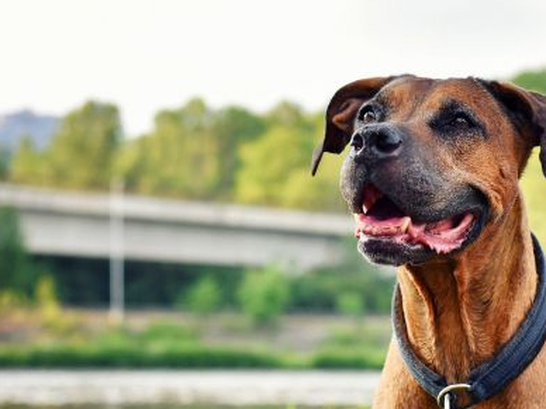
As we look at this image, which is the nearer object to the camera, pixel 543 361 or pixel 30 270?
pixel 543 361

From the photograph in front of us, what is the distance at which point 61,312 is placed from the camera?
53811mm

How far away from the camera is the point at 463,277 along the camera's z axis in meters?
3.33

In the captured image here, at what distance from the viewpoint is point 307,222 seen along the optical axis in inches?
2204

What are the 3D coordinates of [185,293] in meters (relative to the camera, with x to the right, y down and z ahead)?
(-4.28, 4.35, 64.54)

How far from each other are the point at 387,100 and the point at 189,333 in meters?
51.0

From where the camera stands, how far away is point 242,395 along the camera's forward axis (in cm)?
3246

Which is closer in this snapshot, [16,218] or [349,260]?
[16,218]

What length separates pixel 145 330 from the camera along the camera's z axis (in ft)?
174

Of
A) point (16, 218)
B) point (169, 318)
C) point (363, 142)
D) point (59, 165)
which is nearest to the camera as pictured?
point (363, 142)

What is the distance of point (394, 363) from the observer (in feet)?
11.7

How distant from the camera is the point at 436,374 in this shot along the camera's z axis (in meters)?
3.36

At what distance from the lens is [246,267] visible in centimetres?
6152

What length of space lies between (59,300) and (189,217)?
12461mm

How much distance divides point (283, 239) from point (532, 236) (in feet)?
177

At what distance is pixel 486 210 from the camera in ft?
10.4

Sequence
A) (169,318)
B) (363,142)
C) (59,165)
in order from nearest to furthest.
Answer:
(363,142)
(169,318)
(59,165)

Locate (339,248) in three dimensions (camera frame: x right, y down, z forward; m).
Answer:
(3.05, 1.99, 59.21)

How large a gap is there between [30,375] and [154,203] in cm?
1038

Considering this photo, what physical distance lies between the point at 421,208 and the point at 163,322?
52700mm

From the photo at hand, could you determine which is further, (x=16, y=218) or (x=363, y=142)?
(x=16, y=218)

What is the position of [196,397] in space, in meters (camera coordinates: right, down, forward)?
(-1.86, 4.71, 32.10)

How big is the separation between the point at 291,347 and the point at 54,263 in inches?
633
